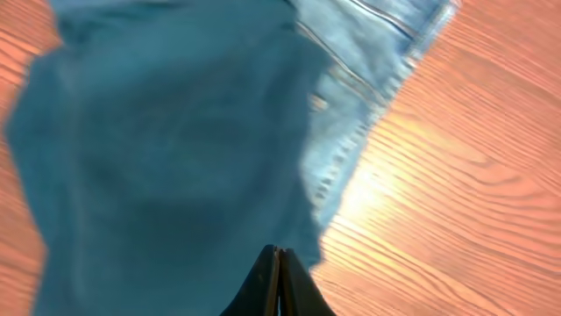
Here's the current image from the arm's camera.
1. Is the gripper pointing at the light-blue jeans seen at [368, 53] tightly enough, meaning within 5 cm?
Nope
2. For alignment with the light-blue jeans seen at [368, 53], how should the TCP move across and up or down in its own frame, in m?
Right 0.072 m and up 0.047 m
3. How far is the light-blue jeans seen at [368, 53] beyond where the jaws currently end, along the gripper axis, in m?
About 0.178 m
